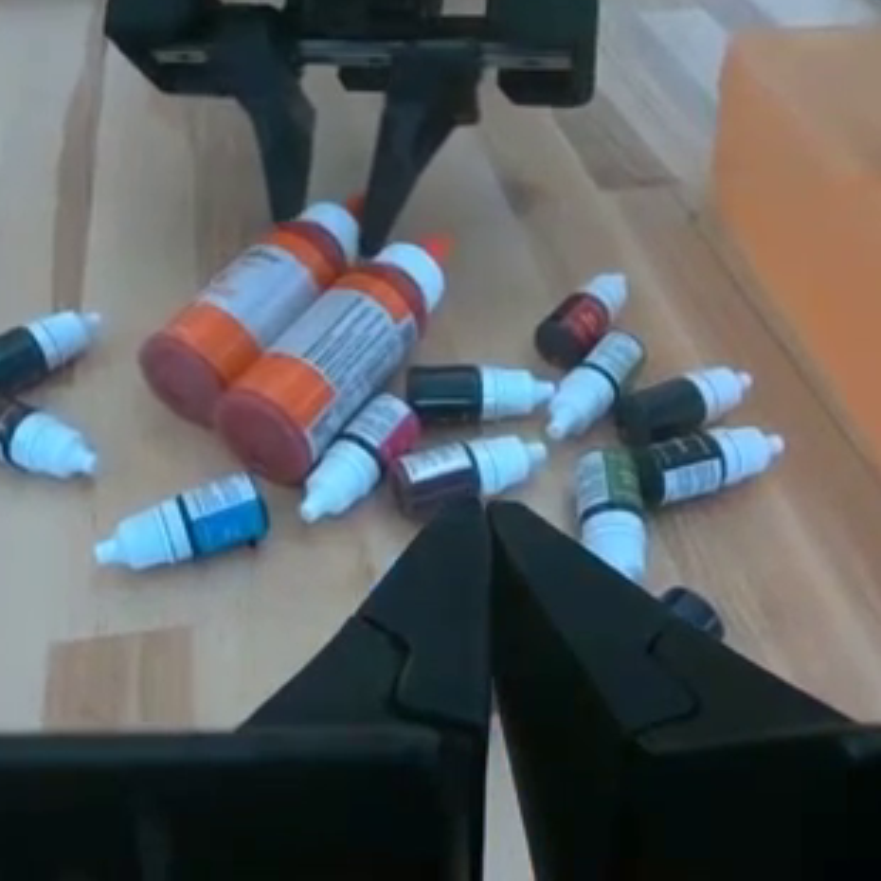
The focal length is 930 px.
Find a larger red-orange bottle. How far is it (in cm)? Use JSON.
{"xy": [325, 368], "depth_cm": 28.1}
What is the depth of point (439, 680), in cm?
6.4
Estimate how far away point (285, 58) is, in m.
0.351
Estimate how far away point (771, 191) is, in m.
0.352
